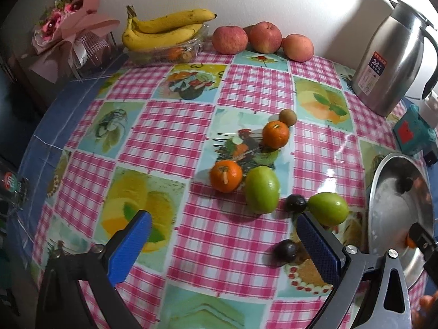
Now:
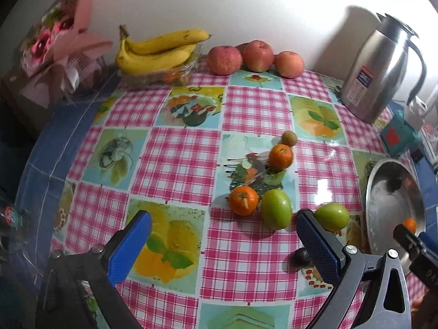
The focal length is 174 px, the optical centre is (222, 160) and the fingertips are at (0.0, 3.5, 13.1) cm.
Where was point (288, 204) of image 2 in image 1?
[276, 186]
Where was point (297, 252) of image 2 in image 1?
[281, 243]
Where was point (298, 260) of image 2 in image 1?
[281, 254]
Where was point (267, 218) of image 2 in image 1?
[249, 199]
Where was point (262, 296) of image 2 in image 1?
[234, 288]
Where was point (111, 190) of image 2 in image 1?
[101, 158]
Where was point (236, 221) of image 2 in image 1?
[216, 199]
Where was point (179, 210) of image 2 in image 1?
[160, 181]
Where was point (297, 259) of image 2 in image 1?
[280, 252]
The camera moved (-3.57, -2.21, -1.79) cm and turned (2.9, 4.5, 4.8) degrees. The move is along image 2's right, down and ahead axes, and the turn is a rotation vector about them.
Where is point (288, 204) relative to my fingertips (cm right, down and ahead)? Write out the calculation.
In image 1: (276, 186)
Lens distortion: too large to triangulate
Depth: about 19.1 cm
Right of the camera: about 7.8 cm
Down from the camera: about 5.2 cm
From the fingertips = (right, down, depth) - fingertips = (7.8, 5.2, 19.1) - (0.0, 3.5, 13.1) = (7.8, 1.7, 6.0) cm
Would the fingertips close on that exact spot? no
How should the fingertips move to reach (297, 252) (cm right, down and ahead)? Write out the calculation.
In image 1: (281, 243)
Lens distortion: too large to triangulate
Depth: about 18.0 cm
Right of the camera: about 9.3 cm
Down from the camera: about 11.3 cm
From the fingertips = (right, down, depth) - fingertips = (9.3, 11.3, 18.0) - (0.0, 3.5, 13.1) = (9.3, 7.8, 4.9) cm
Would the fingertips close on that exact spot? no
